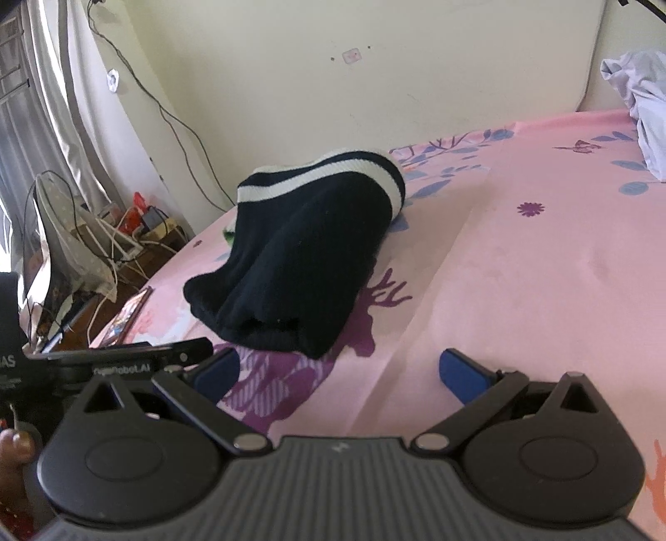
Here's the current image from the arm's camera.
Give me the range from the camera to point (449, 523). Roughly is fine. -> Maybe 3cm.
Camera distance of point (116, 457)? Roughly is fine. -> Its depth is about 4cm.
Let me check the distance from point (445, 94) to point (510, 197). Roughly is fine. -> Somewhere around 30cm.
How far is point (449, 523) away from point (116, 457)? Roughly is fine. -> Straight line: 6cm.
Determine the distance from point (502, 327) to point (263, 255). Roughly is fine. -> Somewhere around 18cm.
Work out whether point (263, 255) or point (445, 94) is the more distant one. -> Point (445, 94), it's more distant.
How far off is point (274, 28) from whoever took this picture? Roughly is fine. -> It's roughly 47cm from the lens.
